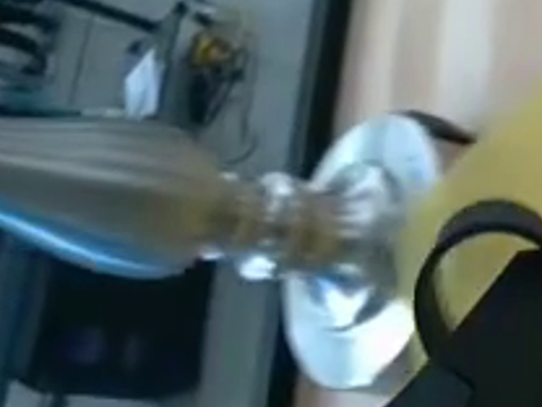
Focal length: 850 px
<question>In this picture, how far from the camera is the spot at pixel (x=342, y=116)? Use cm. Return JSON.</question>
<answer>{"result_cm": 50}</answer>
<question>How far is the spot at pixel (x=342, y=116) away from the spot at pixel (x=84, y=311)? Use cm. Return JSON.</question>
<answer>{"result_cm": 233}</answer>
<question>Is the spot at pixel (x=306, y=194) nearer to the camera than the spot at pixel (x=24, y=348), or the other way round? Return JSON.</question>
<answer>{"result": "spot at pixel (x=306, y=194)"}</answer>
<question>depth check: the spot at pixel (x=32, y=293) beyond the spot at pixel (x=290, y=259)? Return JSON.</question>
<answer>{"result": true}</answer>
<question>Distance from camera to the spot at pixel (x=84, y=311): does it exceed 500 cm? Return JSON.</question>
<answer>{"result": false}</answer>
